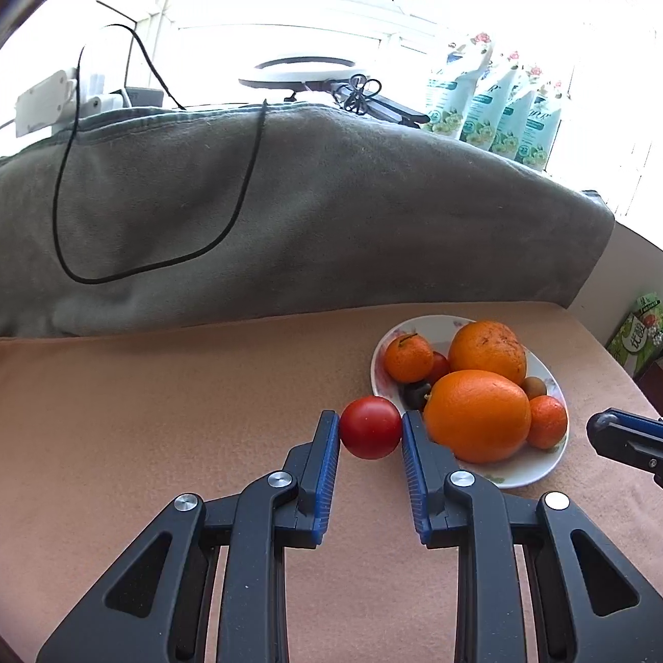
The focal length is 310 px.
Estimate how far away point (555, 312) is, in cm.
42.1
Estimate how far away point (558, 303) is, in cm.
44.4
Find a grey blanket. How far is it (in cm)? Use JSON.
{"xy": [358, 210], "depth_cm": 22.7}
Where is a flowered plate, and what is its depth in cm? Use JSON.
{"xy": [528, 466], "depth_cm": 19.5}
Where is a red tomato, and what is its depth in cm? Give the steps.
Pixel: (370, 422)
Endpoints: (370, 396), (370, 459)
Span in the image = 459 - 396 = 63 px
True span ≈ 2.5 cm
Depth = focal length * true span / span in the image = 310 * 2.5 / 63 = 12.3 cm
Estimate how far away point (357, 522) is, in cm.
17.0
